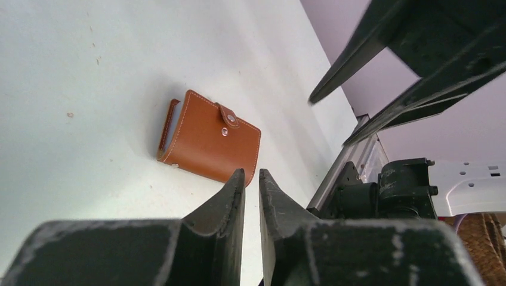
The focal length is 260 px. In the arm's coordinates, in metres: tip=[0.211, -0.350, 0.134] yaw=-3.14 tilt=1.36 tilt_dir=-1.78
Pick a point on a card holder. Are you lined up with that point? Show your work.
Card holder: at (213, 147)
Where the gripper would land if lowered straight down: (156, 201)
Offset right in the image ≈ 0.039 m
Offset up in the image ≈ 0.056 m
Image right, in the arm's axes = (cos(yaw), sin(yaw)) = (cos(-3.14), sin(-3.14)) = (-1.000, -0.002)
Image up, in the arm's axes = (-sin(yaw), cos(yaw)) = (0.002, -1.000)
Move = offset right × image right + offset up × image up = 0.039 × (-1.000, -0.002) + 0.056 × (0.002, -1.000) = (-0.039, -0.056) m
Goal = tip + move = (0.211, -0.350) + (-0.039, -0.056) = (0.172, -0.406) m
Distance to move = √((-0.039)² + (-0.056)²) = 0.068 m
Lined up (within 0.02 m)? 0.068 ≥ 0.02, so no
